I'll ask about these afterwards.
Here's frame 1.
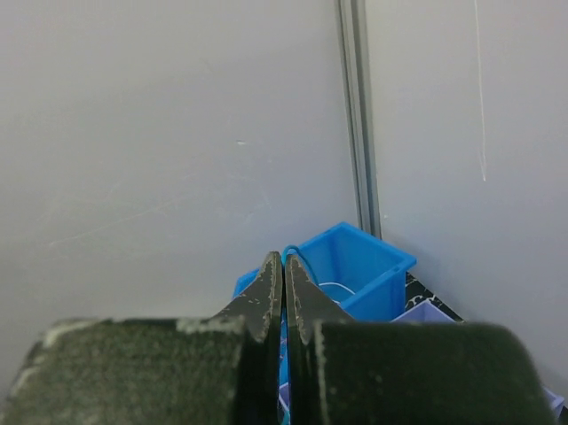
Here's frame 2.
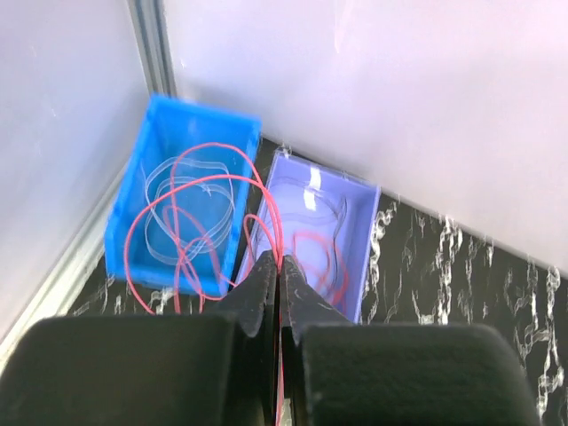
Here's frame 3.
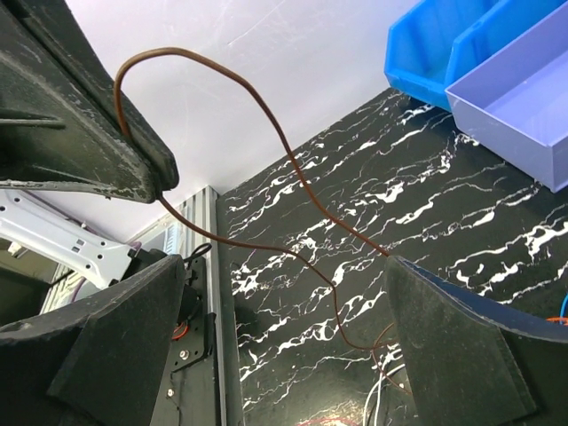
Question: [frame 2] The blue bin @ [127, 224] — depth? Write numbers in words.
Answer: Forty-three centimetres

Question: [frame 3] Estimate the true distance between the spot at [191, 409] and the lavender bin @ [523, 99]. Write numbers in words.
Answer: Sixty-one centimetres

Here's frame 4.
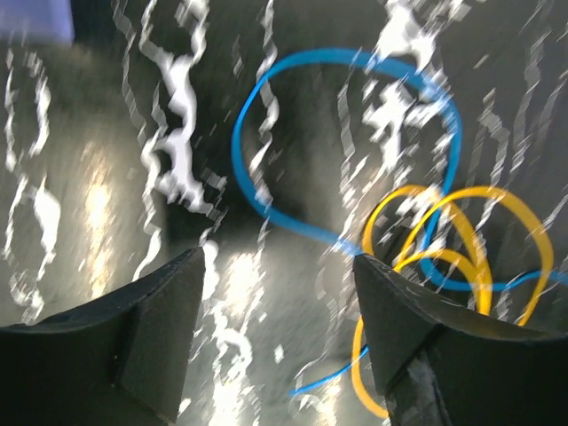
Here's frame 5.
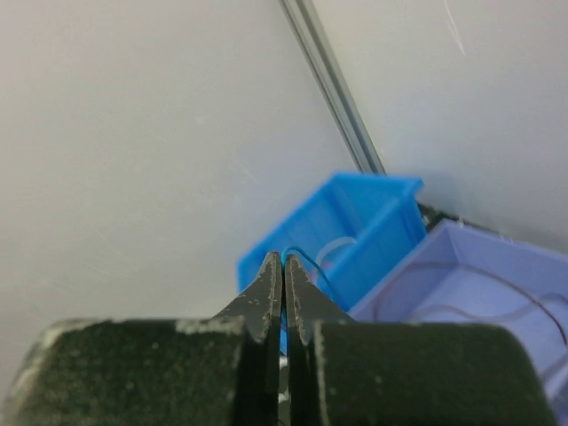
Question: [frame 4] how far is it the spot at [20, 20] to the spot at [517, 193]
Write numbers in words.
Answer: Twenty-five centimetres

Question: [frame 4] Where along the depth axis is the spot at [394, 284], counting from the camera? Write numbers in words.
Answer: Eleven centimetres

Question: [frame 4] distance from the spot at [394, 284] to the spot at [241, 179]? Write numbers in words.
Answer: Eight centimetres

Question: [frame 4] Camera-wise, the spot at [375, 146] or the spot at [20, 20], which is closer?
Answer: The spot at [20, 20]

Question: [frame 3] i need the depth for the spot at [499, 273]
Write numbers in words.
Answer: Thirty-six centimetres

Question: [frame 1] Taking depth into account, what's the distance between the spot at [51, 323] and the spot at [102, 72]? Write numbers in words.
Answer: Thirty-eight centimetres

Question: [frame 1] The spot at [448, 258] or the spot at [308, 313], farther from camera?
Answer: The spot at [448, 258]

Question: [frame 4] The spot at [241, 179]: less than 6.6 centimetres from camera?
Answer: Nope

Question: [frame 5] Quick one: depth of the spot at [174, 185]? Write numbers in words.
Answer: Forty-nine centimetres

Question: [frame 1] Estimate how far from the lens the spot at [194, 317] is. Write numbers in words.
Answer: Sixty-one centimetres

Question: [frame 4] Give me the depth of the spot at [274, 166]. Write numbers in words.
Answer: Sixteen centimetres

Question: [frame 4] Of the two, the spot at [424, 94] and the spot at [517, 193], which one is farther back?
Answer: The spot at [517, 193]

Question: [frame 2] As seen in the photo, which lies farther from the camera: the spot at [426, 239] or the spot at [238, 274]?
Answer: The spot at [426, 239]

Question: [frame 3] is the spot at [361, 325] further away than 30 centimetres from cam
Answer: Yep

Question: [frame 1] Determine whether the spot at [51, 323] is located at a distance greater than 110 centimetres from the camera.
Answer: Nope

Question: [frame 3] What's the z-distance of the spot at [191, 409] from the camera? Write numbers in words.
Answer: Forty-seven centimetres

